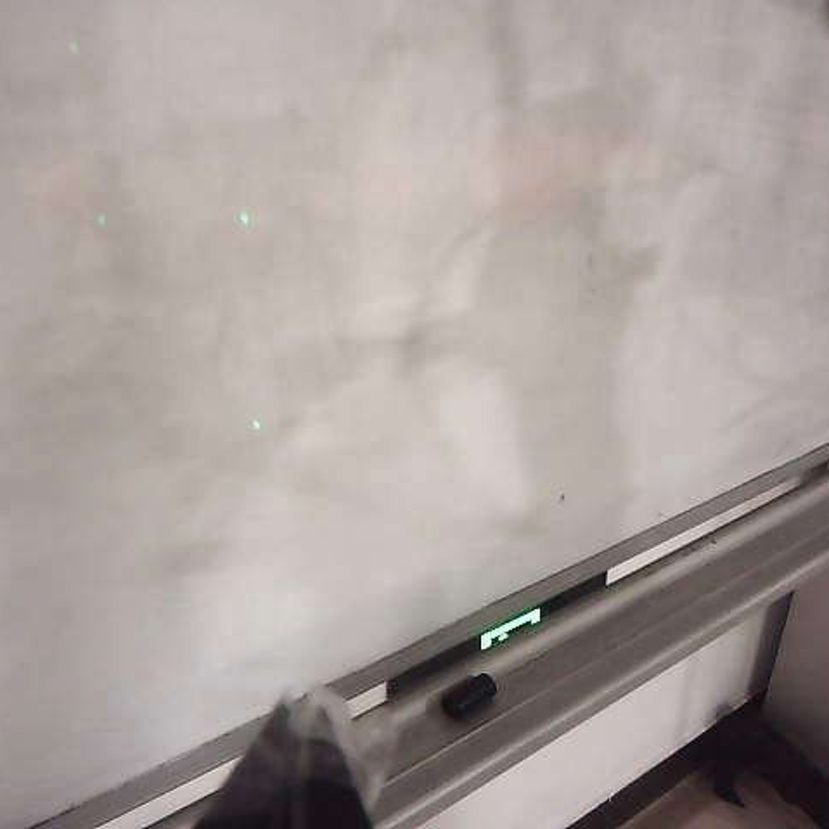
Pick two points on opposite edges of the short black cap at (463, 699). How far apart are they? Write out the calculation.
True span ~ 3.7 cm
Edges: (443, 712), (495, 682)
Span in pixels = sqrt((495 - 443)**2 + (712 - 682)**2) = 60 px
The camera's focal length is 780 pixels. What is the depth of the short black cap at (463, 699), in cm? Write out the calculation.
Depth = focal length * true span / span in pixels = 780 * 3.7 / 60 = 48.1 cm
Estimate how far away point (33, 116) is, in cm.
24.7
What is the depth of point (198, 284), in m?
0.30
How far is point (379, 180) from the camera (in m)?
0.33
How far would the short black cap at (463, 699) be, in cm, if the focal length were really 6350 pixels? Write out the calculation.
Depth = focal length * true span / span in pixels = 6350 * 3.7 / 60 = 391.6 cm
